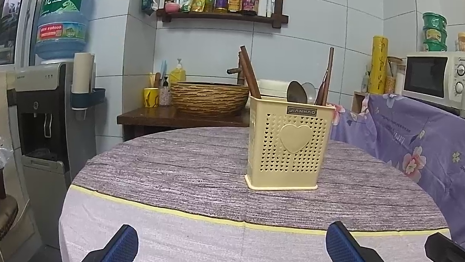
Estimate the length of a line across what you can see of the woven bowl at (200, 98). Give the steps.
Real size ≈ 13.9 cm
Opposite edges: (208, 115), (210, 83)
Size in the image = √((210 - 208)² + (115 - 83)²) = 32 px
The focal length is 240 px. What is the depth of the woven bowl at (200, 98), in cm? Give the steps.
Depth = focal length · real size / size in the image = 240 · 13.9 / 32 = 104.2 cm
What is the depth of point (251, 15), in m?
1.126
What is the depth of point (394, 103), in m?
0.910
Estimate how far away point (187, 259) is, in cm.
23.3
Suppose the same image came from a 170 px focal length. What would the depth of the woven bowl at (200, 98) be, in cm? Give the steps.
Depth = focal length · real size / size in the image = 170 · 13.9 / 32 = 73.8 cm
